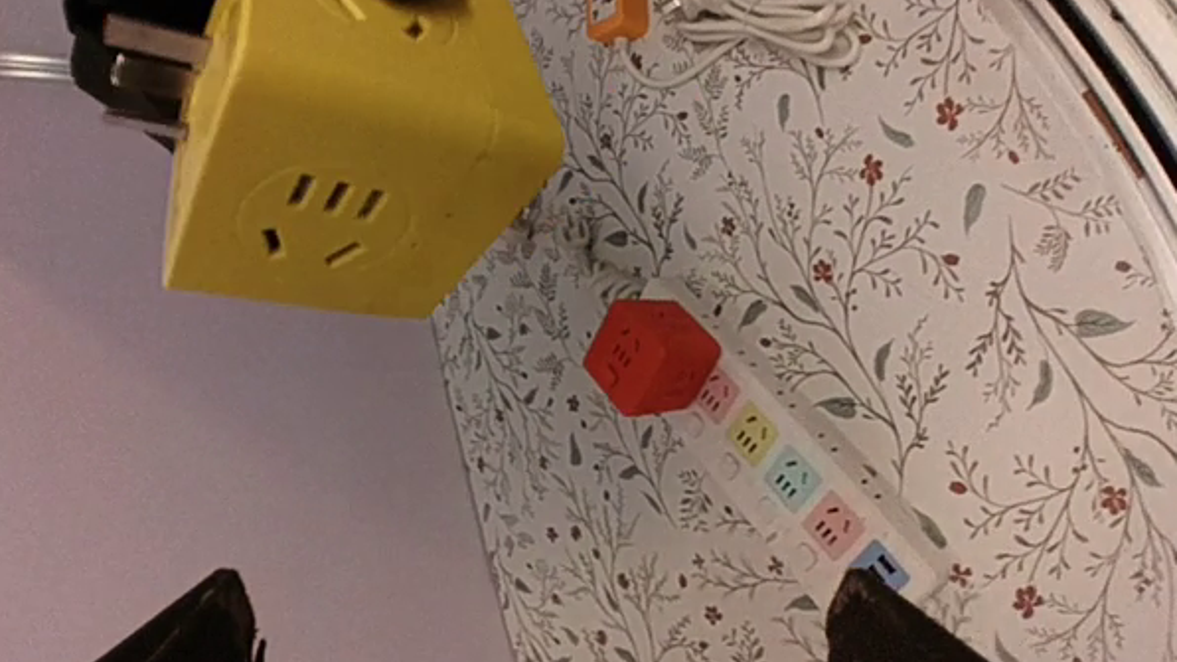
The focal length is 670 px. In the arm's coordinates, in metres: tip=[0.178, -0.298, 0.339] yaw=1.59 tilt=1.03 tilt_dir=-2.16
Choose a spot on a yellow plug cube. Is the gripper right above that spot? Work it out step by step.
Yellow plug cube: pixel (372, 135)
Where the gripper would land: (1043, 401)
Offset right in the picture ≈ -0.016 m
Offset up in the picture ≈ 0.073 m
Picture right, in the arm's axes = (cos(yaw), sin(yaw)) = (cos(1.59), sin(1.59)) = (-0.019, 1.000)
Picture up, in the arm's axes = (-sin(yaw), cos(yaw)) = (-1.000, -0.019)
Move = offset right × picture right + offset up × picture up = -0.016 × (-0.019, 1.000) + 0.073 × (-1.000, -0.019) = (-0.073, -0.017) m
Goal = tip + move = (0.178, -0.298) + (-0.073, -0.017) = (0.105, -0.315) m
Distance to move = √((-0.073)² + (-0.017)²) = 0.075 m
Lined up (within 0.02 m)? 0.075 ≥ 0.02, so no
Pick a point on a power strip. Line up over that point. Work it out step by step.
Power strip: pixel (796, 479)
Where the gripper would land: (1043, 401)
Offset right in the picture ≈ -0.149 m
Offset up in the picture ≈ -0.052 m
Picture right, in the arm's axes = (cos(yaw), sin(yaw)) = (cos(1.59), sin(1.59)) = (-0.019, 1.000)
Picture up, in the arm's axes = (-sin(yaw), cos(yaw)) = (-1.000, -0.019)
Move = offset right × picture right + offset up × picture up = -0.149 × (-0.019, 1.000) + (-0.052) × (-1.000, -0.019) = (0.055, -0.148) m
Goal = tip + move = (0.178, -0.298) + (0.055, -0.148) = (0.233, -0.446) m
Distance to move = √(0.055² + (-0.148)²) = 0.158 m
Lined up before the move (within 0.02 m)? 0.158 ≥ 0.02, so no
